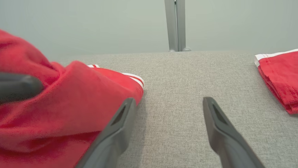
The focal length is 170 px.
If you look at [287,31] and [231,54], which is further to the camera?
[287,31]

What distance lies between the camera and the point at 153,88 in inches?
10.36

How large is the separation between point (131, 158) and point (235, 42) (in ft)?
1.825

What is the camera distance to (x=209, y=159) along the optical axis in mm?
160

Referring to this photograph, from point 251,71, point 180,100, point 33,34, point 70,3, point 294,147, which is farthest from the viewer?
point 33,34

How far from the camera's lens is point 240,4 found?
1.658 feet

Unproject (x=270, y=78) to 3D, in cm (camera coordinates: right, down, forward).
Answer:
(16.3, -0.8, 21.6)

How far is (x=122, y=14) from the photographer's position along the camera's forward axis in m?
0.625

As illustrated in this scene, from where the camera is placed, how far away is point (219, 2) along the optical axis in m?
0.522

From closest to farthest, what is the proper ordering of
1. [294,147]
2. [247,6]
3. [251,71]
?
1. [294,147]
2. [251,71]
3. [247,6]

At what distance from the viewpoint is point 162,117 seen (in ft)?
0.694

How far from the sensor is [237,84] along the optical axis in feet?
0.802

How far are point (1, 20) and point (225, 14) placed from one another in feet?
2.792

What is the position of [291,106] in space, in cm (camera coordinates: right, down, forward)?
(17.0, 2.6, 18.7)

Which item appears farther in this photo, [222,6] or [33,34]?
[33,34]

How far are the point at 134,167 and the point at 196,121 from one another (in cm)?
8.6

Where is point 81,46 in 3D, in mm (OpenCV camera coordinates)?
(-271, -155, 720)

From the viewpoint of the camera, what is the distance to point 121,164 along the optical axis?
0.172 metres

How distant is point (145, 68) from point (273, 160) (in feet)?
0.777

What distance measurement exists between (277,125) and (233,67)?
0.438 feet

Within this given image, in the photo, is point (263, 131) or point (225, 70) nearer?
point (263, 131)

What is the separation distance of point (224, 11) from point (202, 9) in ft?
0.230

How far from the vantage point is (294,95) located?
0.181m
